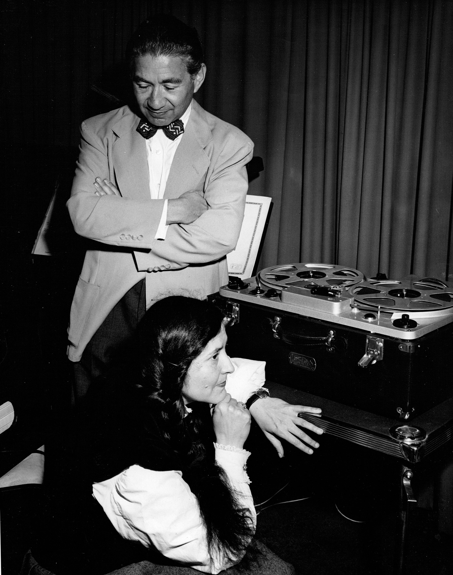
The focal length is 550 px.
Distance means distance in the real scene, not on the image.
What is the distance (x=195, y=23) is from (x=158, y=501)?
246cm

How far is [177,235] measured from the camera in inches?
76.0

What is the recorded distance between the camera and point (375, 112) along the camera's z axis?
229 centimetres

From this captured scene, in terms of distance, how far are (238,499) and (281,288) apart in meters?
0.67

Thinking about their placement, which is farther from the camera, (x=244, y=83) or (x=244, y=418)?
(x=244, y=83)

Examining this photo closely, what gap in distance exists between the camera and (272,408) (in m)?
1.61

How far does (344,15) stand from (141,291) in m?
1.46

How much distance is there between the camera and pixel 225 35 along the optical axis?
2732mm

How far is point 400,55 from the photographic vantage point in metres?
2.22

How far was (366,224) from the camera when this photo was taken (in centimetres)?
240

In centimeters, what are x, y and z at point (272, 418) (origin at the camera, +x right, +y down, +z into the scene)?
(13, 38, 161)

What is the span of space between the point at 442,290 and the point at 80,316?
129 cm

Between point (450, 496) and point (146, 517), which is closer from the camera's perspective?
point (146, 517)

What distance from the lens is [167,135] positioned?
2.04 metres

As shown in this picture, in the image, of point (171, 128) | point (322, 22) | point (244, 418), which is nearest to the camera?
point (244, 418)

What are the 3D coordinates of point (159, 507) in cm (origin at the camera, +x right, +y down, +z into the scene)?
(-14, 47, 117)

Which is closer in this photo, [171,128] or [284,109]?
[171,128]

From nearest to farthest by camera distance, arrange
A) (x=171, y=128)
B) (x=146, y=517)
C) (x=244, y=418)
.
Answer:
1. (x=146, y=517)
2. (x=244, y=418)
3. (x=171, y=128)

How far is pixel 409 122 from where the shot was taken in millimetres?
2227

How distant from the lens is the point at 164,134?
209 centimetres

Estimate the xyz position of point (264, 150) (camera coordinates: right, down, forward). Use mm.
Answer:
(188, -675, 2701)

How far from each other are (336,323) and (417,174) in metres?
1.04

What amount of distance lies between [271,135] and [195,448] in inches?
65.6
